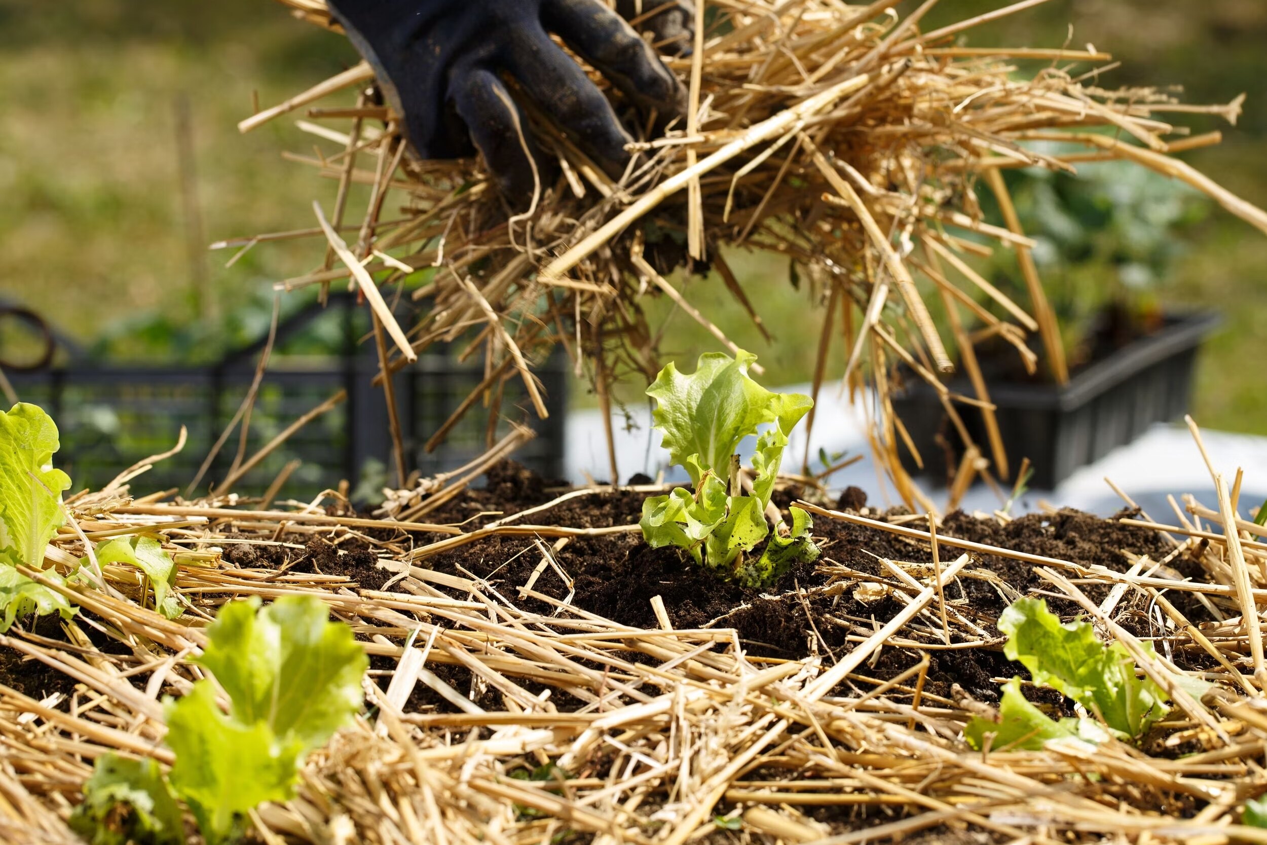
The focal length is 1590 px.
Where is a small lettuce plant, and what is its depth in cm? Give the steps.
Location: (716, 471)
Opposite edges: (708, 355), (744, 585)
Size in the image = √((744 − 708)² + (585 − 355)²) = 233 px
Real size ≈ 11.3 cm
Depth = focal length × real size / size in the image = 1590 × 11.3 / 233 = 77.1 cm
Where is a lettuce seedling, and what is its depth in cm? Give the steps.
Location: (1071, 678)
Opposite edges: (1015, 678), (1200, 696)
Size in the image = √((1200 − 1015)² + (696 − 678)²) = 186 px
Real size ≈ 7.9 cm
Depth = focal length × real size / size in the image = 1590 × 7.9 / 186 = 67.5 cm
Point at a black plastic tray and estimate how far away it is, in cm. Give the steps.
Location: (1068, 407)
Opposite edges: (903, 452), (1218, 323)
Size in the image = √((1218 − 903)² + (452 − 323)²) = 340 px
Real size ≈ 34.2 cm
Depth = focal length × real size / size in the image = 1590 × 34.2 / 340 = 159.9 cm
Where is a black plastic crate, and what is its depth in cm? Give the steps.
Location: (287, 394)
Opposite edges: (21, 398), (564, 406)
Size in the image = √((564 − 21)² + (406 − 398)²) = 543 px
Real size ≈ 52.1 cm
Depth = focal length × real size / size in the image = 1590 × 52.1 / 543 = 152.6 cm
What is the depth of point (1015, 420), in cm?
154.8
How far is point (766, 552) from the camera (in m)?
0.77
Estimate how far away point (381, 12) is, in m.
0.91
